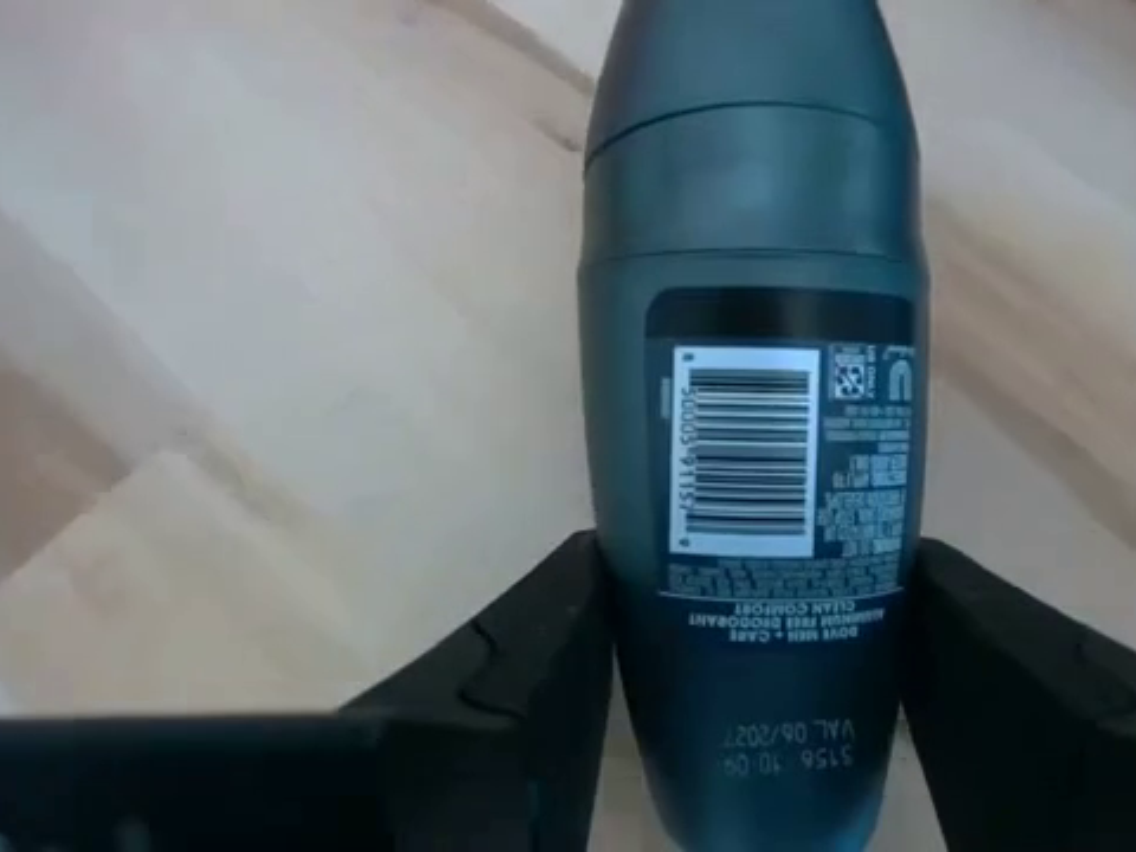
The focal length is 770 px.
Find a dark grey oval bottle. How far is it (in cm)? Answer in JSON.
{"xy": [756, 261], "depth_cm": 8.2}
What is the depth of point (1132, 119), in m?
0.145
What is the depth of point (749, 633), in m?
0.085
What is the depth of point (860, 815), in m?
0.091
